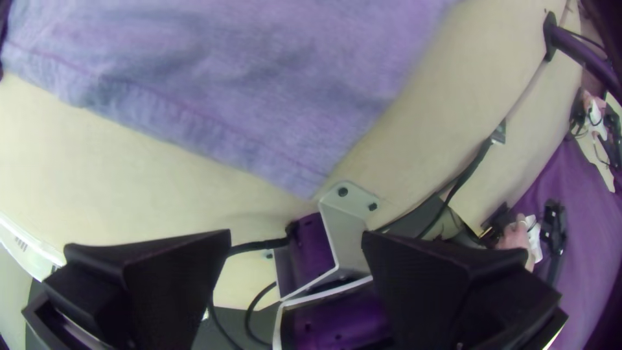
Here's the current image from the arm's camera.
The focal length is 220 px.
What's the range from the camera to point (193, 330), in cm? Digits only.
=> 6.8
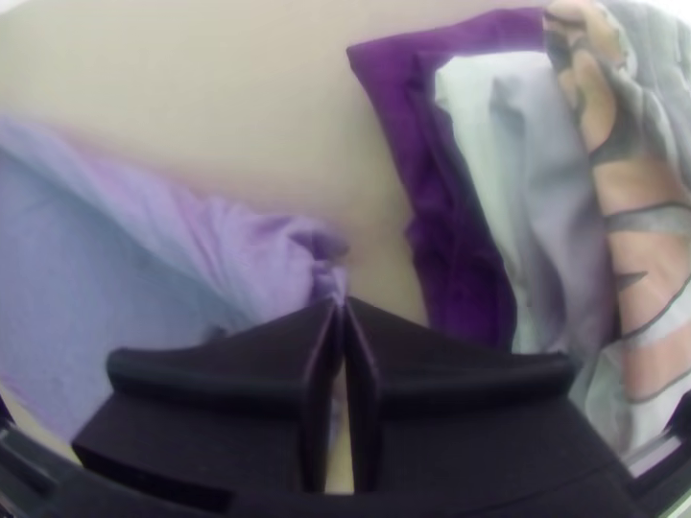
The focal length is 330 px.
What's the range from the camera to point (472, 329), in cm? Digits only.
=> 17.2
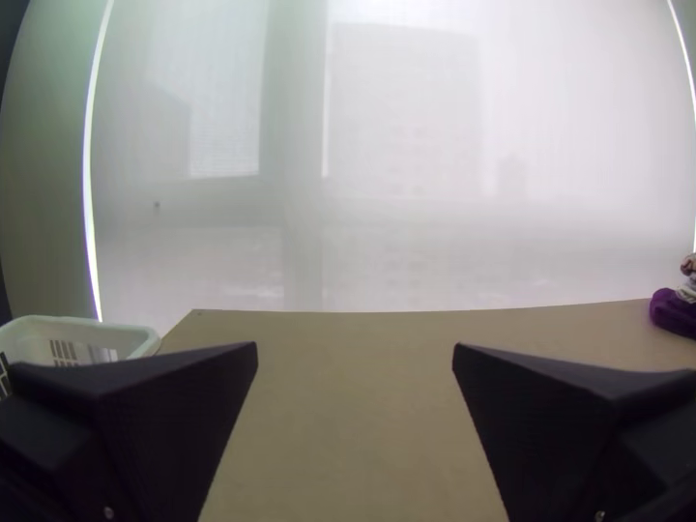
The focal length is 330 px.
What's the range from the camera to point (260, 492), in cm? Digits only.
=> 18.7
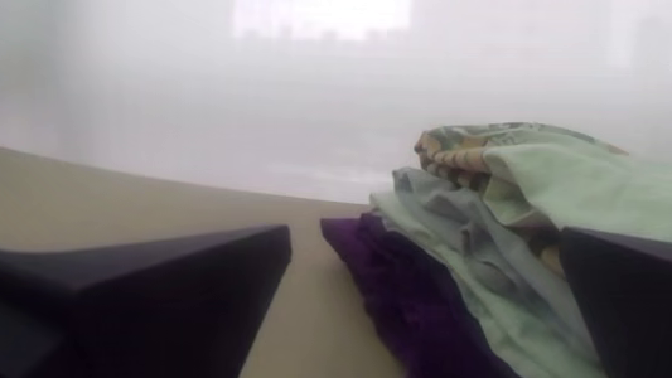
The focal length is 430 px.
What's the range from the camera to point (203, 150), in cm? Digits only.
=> 74.3
